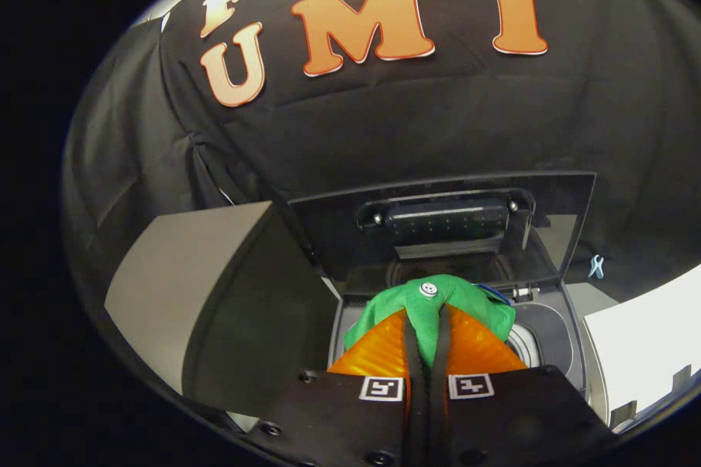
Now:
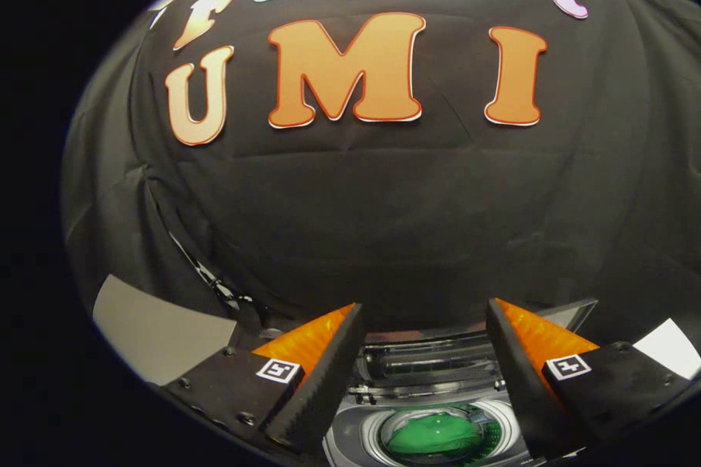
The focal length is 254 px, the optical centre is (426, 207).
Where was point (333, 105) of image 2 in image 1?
[358, 51]
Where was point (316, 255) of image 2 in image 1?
[358, 185]
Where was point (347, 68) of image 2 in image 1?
[364, 22]
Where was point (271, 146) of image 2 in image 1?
[308, 92]
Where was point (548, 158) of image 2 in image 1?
[563, 83]
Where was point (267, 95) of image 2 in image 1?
[299, 53]
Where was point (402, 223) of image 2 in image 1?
[432, 147]
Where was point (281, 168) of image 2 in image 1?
[320, 109]
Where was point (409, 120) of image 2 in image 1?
[425, 55]
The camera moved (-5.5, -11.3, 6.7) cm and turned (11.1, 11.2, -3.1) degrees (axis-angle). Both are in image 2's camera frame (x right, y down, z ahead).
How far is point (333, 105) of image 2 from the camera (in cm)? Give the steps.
Match in image 1: (358, 51)
Lens distortion: too large to triangulate
Estimated depth ≈ 52.4 cm
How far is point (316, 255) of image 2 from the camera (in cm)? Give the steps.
Match in image 1: (358, 185)
Lens distortion: too large to triangulate
Estimated depth ≈ 71.6 cm
